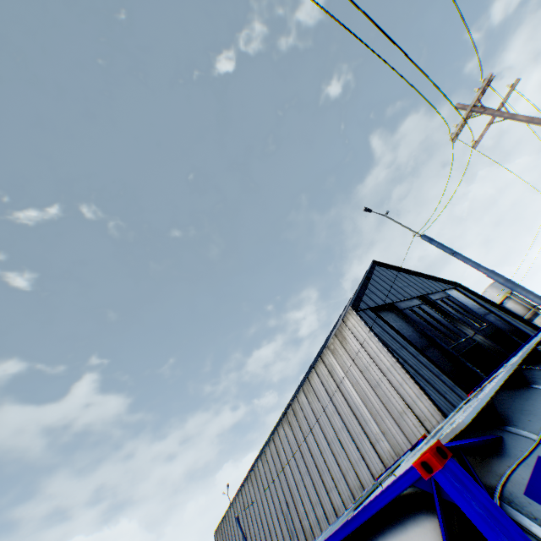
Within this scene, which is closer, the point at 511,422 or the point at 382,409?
the point at 511,422

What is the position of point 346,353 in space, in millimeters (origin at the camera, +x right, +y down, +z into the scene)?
(5838, 6426, 20875)

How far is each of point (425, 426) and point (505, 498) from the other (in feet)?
51.9

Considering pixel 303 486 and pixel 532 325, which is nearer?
pixel 303 486

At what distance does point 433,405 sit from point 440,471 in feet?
51.5

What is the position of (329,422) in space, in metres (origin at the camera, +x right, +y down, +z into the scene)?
(4.73, 12.21, 21.77)

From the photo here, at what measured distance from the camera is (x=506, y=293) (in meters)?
52.8

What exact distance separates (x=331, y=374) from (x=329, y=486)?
8.57 meters

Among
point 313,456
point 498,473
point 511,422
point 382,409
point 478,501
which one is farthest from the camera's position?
point 313,456

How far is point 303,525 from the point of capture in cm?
2386

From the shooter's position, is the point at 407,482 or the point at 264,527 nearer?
the point at 407,482

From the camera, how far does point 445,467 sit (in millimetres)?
2162

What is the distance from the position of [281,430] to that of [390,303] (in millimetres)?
17150

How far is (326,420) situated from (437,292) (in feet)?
62.3

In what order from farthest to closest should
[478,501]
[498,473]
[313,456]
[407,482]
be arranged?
[313,456] > [498,473] > [407,482] > [478,501]

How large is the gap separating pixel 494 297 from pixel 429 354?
47066 millimetres

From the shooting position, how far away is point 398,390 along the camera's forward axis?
16703mm

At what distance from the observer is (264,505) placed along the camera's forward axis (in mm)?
30141

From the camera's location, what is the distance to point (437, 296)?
2917cm

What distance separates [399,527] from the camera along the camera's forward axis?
2.67 metres

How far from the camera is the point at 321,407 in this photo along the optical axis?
74.6ft

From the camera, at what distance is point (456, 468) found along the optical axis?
86.3 inches

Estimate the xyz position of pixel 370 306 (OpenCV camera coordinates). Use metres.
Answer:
(8.40, 3.01, 22.67)
